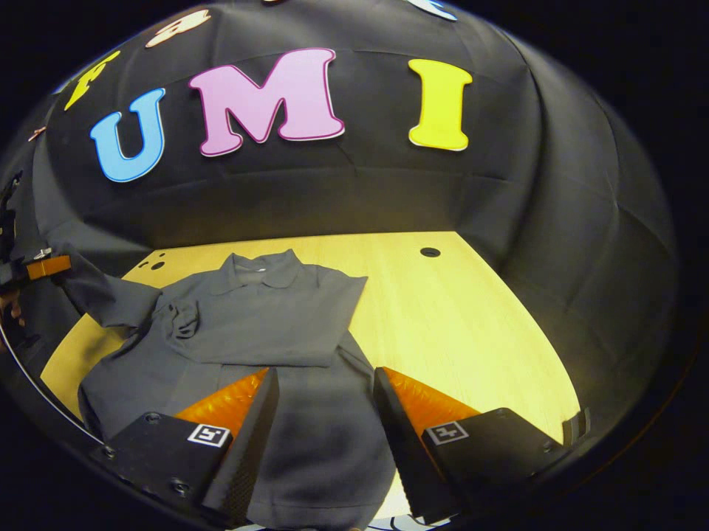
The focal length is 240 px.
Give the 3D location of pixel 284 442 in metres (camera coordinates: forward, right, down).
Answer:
(0.192, -0.071, 0.235)

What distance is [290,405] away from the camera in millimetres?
243

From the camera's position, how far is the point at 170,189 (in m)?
0.50

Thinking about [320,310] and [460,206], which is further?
[460,206]

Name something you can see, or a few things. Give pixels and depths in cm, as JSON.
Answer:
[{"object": "black cloth wall", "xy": [304, 199], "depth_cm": 59.9}, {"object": "yellow wooden table", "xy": [459, 324], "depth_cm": 36.8}, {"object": "grey collared shirt", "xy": [260, 324], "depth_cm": 37.7}]

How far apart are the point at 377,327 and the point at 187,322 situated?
0.34 metres

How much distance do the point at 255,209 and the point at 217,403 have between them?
2.037 feet

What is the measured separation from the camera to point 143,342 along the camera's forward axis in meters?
0.30

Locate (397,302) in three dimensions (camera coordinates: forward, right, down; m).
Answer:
(0.435, 0.082, 0.077)

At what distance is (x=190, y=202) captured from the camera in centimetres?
54.9

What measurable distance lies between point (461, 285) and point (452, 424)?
441mm

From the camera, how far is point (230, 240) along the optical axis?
26.86 inches

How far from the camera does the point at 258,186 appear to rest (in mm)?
553

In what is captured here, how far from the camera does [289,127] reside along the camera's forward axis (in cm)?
44.1

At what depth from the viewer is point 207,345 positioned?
1.051 feet

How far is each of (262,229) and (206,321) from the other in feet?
1.24

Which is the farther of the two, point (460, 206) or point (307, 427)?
point (460, 206)

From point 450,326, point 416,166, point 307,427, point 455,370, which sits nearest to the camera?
point 307,427
